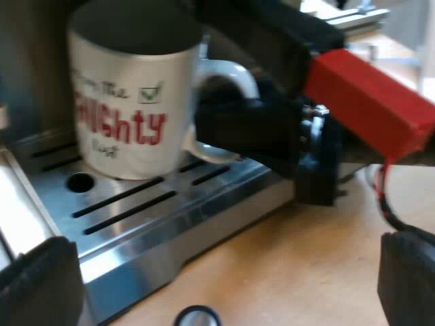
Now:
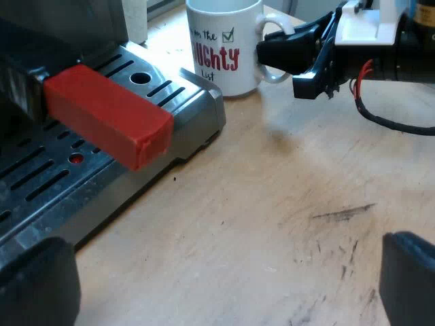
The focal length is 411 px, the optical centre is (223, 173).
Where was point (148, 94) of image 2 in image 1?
hidden
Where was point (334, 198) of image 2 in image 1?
out of view
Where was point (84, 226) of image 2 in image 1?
[235, 221]
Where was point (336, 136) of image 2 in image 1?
out of view
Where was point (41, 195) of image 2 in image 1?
[208, 180]
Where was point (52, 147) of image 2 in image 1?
hidden
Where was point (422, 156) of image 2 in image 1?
out of view
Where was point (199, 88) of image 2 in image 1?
hidden
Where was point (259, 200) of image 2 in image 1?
hidden
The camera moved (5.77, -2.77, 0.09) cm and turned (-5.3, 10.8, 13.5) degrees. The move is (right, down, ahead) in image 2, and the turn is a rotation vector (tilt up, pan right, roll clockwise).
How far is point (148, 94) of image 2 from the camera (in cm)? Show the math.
Same point in image 1: hidden, so can't triangulate
Depth ~ 37.6 cm
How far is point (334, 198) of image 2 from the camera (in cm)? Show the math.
Same point in image 1: out of view, so can't triangulate
Depth ~ 39.2 cm
